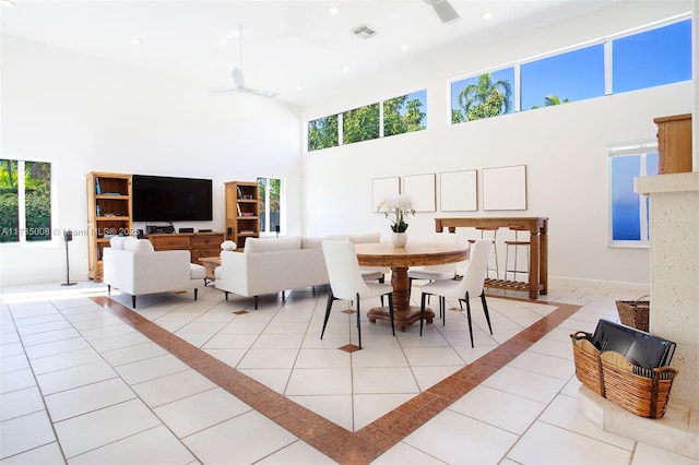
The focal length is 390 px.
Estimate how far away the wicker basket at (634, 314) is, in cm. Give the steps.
Edge pixels: (644, 296), (644, 331)
True size ≈ 23.3 cm
Apparent size = 331 - 296 = 35 px
Distance = focal length × true size / apparent size = 390 × 23.3 / 35 = 259.6 cm
